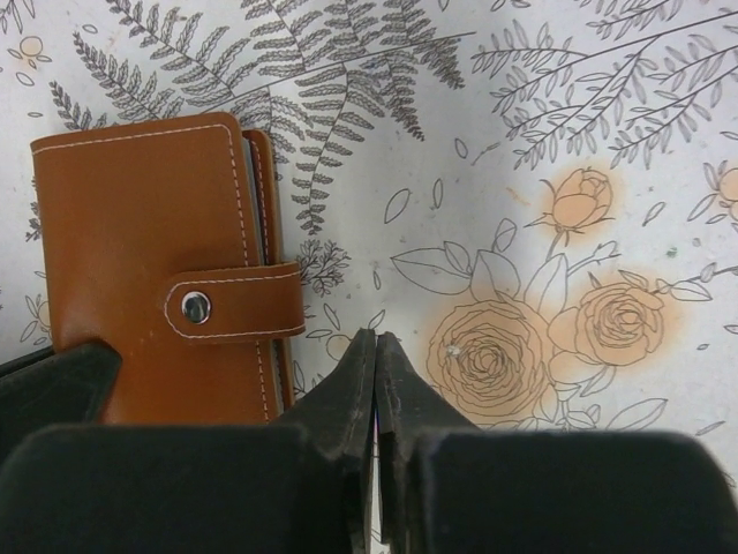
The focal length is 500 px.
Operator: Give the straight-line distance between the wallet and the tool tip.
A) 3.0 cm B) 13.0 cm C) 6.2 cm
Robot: C) 6.2 cm
